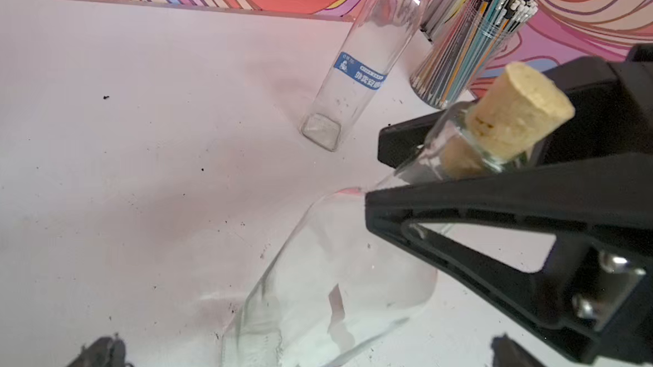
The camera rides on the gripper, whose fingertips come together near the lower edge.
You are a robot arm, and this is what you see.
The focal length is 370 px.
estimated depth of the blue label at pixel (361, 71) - 380 mm.
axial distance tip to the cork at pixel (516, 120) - 41 mm.
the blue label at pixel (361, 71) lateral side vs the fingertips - Right.
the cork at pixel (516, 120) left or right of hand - Right.
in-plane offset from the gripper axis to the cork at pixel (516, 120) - 65 mm right, 44 mm up.
